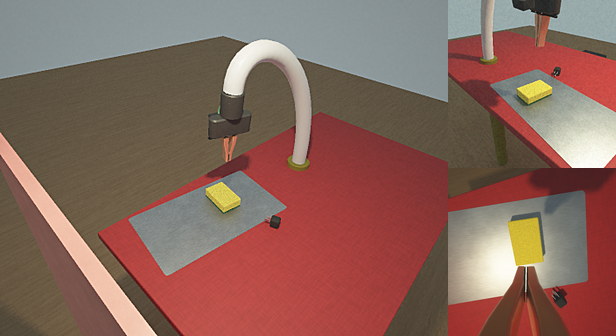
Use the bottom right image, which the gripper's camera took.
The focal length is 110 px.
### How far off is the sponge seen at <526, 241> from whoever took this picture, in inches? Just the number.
10.1

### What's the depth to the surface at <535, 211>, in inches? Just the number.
10.8

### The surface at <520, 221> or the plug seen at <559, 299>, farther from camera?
plug seen at <559, 299>

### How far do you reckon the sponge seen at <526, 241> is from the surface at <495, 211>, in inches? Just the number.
4.3

